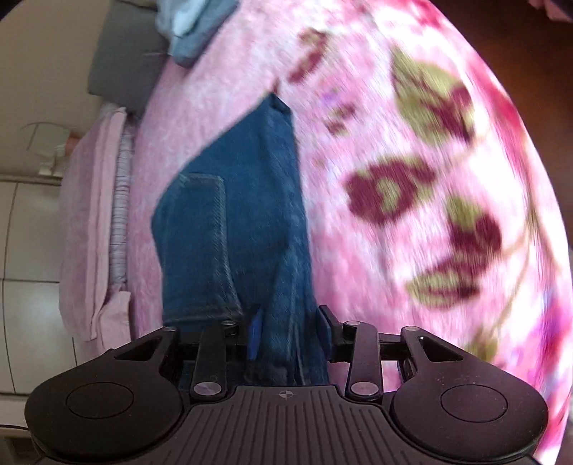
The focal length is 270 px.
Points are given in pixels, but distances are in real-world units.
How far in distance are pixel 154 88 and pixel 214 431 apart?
93.5 cm

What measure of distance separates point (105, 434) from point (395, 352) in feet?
0.294

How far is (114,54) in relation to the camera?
1.854 ft

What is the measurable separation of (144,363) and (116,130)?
88.1cm

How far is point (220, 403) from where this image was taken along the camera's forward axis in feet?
0.169

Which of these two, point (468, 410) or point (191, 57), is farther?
point (191, 57)

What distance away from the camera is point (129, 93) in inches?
26.59

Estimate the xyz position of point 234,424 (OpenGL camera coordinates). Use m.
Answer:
(-0.011, -0.036, -0.046)

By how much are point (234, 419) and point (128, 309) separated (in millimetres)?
663

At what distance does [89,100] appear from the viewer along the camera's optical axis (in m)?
1.005

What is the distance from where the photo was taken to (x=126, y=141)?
26.69 inches

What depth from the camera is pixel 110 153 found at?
2.120 feet

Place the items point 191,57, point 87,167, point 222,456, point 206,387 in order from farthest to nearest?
point 87,167, point 191,57, point 206,387, point 222,456

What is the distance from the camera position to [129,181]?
2.174 ft

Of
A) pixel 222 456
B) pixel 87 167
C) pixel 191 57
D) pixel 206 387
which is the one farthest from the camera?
pixel 87 167

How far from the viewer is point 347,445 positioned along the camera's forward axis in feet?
0.131

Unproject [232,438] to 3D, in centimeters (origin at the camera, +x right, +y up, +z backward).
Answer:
(-1.1, -3.7, -4.2)

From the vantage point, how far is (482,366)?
5.6 cm

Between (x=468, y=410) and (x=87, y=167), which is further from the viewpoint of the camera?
(x=87, y=167)

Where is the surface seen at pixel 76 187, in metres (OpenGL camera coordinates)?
(-0.718, 0.210, -0.688)

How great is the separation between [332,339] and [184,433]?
0.213ft

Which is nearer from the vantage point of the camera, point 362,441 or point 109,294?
point 362,441

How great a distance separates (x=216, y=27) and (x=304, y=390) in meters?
0.592
